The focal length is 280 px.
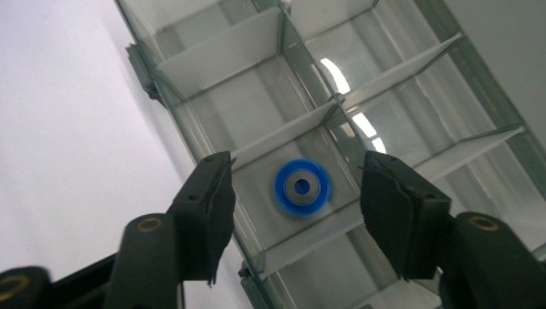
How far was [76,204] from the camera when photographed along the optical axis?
0.153 m

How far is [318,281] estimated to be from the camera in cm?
14.9

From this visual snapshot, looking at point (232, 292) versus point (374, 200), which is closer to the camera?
point (374, 200)

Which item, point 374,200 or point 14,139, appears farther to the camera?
point 14,139

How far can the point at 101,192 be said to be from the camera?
154 mm

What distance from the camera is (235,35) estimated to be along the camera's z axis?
0.411 ft

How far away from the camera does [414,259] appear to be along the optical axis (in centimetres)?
7.0

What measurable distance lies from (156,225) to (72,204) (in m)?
0.123

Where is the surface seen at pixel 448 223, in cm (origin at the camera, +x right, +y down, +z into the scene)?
(4.2, 1.6, 6.6)

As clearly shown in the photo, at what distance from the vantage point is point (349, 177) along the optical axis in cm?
15.5

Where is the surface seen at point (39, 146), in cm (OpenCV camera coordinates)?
(-13.2, -0.5, 15.7)

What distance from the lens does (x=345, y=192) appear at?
15.4cm

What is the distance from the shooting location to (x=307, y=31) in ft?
0.520

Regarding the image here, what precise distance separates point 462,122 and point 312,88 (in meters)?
0.090

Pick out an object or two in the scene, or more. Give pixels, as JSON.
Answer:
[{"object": "blue ring", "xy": [303, 187]}]

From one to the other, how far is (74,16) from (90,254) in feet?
0.459

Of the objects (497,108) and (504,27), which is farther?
(504,27)

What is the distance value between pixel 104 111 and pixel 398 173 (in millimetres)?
158
